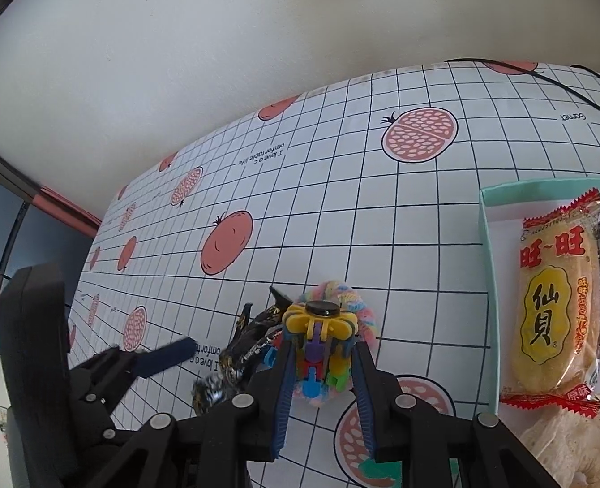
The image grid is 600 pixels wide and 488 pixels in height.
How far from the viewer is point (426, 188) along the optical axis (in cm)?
16.9

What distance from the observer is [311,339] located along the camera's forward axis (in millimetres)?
116

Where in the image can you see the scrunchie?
[351, 304]

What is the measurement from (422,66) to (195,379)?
379mm

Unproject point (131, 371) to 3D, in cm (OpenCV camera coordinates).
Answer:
(-11.6, 8.1, 14.6)

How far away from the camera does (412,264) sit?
0.152 m

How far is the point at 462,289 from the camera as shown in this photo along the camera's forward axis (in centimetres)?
12.8

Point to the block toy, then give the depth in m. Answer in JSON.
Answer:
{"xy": [318, 346], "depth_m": 0.116}

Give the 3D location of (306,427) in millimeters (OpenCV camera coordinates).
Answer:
(2, 108, 137)

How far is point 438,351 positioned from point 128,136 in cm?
79.7

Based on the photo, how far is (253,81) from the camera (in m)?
0.402

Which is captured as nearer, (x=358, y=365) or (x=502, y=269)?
(x=358, y=365)

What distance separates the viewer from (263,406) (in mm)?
74

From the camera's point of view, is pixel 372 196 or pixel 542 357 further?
pixel 372 196

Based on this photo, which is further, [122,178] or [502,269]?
[122,178]

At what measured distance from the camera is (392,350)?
135 mm

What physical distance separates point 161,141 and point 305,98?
0.453 m

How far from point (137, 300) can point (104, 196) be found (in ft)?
3.321

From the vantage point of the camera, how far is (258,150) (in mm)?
309
